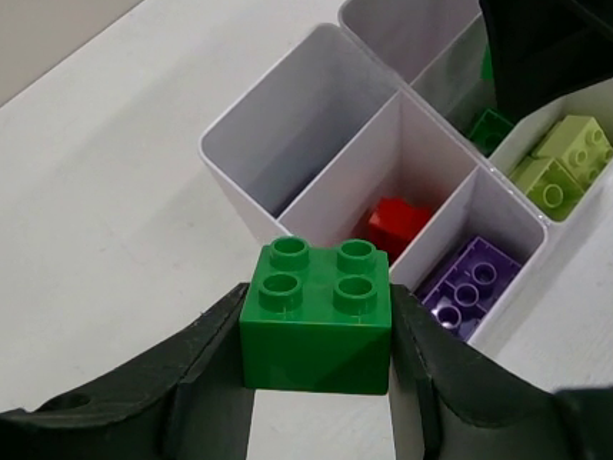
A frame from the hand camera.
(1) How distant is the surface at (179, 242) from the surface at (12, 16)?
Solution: 22.3 cm
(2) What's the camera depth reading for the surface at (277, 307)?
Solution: 11.6 cm
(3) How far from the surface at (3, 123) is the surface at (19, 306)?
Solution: 16.6 cm
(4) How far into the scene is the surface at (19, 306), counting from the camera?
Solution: 39.1 cm
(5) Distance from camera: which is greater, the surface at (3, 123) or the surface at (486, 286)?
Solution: The surface at (3, 123)
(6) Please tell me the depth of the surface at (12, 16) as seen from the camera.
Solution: 43.7 cm
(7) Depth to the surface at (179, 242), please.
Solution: 39.2 cm
